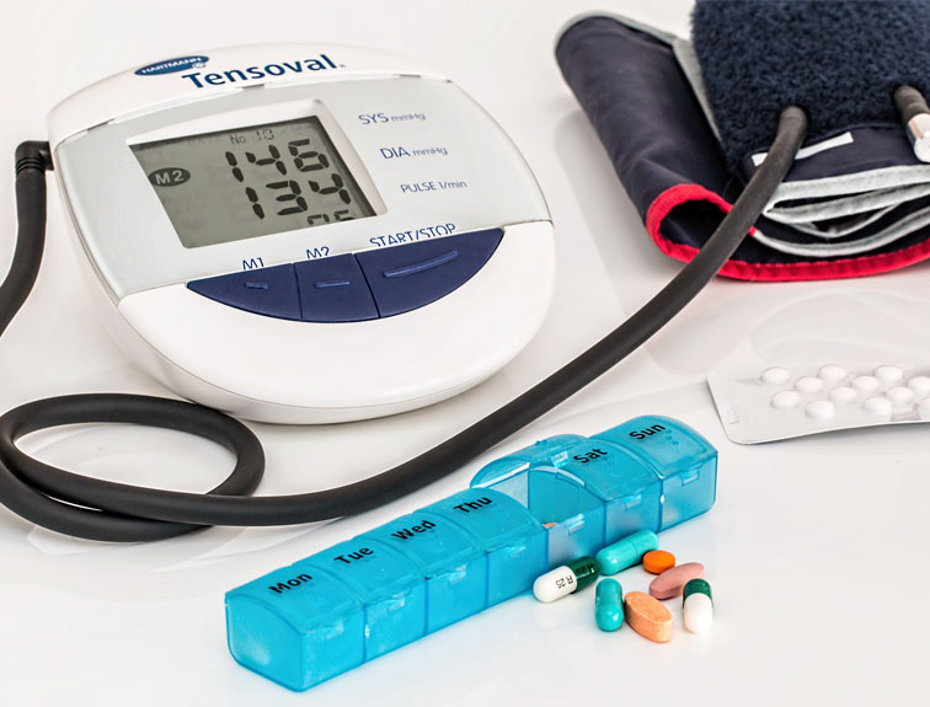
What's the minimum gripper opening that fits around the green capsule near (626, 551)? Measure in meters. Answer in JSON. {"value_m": 0.007}
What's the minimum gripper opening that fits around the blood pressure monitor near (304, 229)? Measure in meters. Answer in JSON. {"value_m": 0.160}
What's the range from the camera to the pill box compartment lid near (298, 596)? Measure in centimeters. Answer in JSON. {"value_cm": 50.4}
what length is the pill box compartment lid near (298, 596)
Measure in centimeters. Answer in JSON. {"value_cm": 3.3}
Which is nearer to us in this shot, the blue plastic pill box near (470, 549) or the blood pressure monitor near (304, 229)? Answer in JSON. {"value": "blue plastic pill box"}
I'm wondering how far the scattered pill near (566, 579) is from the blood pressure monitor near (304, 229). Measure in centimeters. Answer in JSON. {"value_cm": 16.1}
